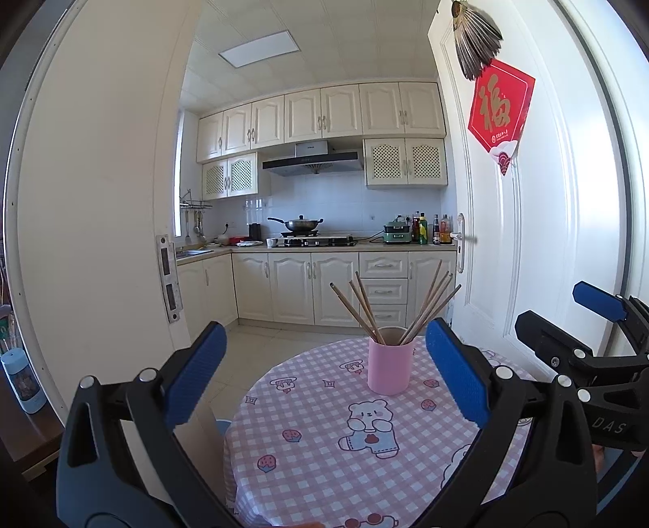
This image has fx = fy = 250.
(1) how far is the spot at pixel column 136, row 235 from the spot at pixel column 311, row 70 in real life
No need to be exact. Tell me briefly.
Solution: I get 216 cm.
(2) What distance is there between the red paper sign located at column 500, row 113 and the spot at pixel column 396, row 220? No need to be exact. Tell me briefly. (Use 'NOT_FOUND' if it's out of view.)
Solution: I'd say 181 cm.
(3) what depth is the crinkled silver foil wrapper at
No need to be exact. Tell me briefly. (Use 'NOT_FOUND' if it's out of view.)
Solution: NOT_FOUND
